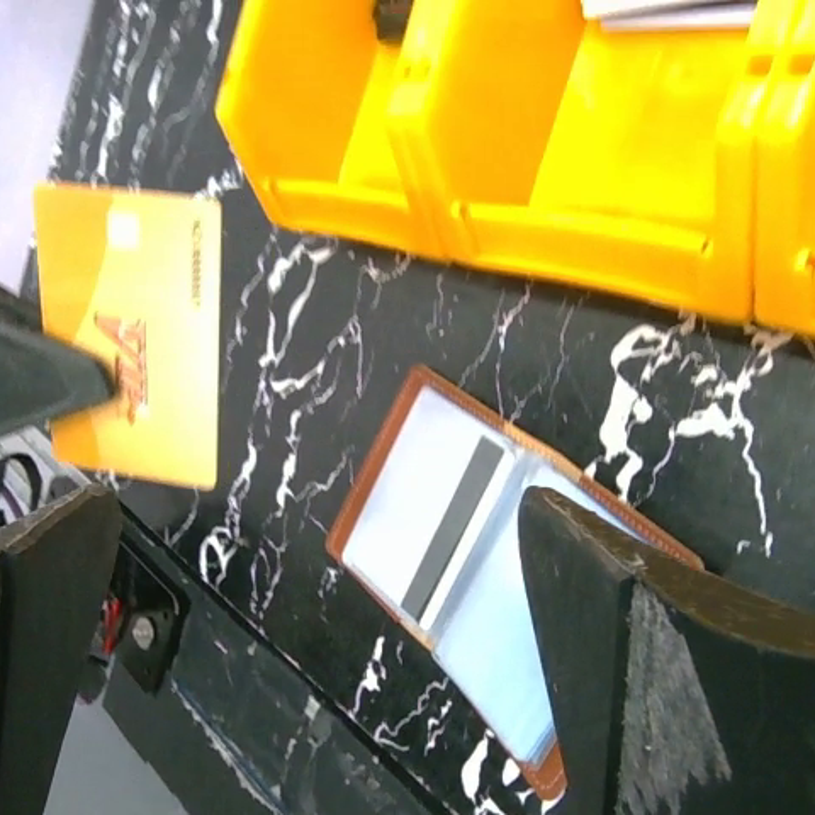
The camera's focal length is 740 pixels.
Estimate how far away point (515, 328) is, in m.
0.31
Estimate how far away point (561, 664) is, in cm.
12.0
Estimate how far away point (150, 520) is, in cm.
48.9
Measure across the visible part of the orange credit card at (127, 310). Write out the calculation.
True size ≈ 8.5 cm
Edges: (127, 191), (127, 476)
Apparent size = 476 − 191 = 285 px
